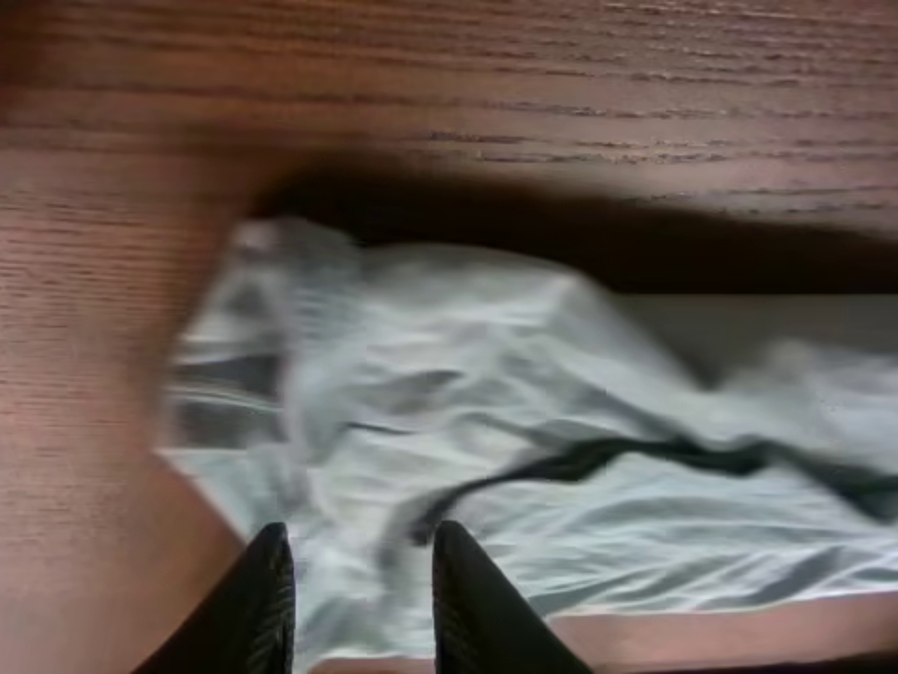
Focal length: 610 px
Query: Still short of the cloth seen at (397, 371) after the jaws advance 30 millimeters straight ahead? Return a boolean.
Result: true
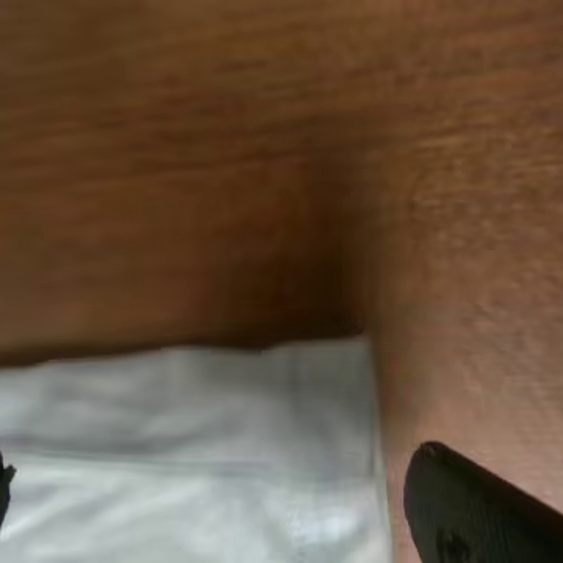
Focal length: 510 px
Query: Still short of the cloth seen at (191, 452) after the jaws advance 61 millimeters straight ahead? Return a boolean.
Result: false
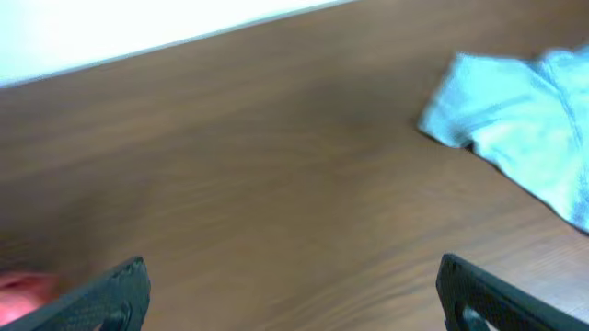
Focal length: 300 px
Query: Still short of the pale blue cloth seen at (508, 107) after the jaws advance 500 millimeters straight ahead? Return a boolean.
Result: false
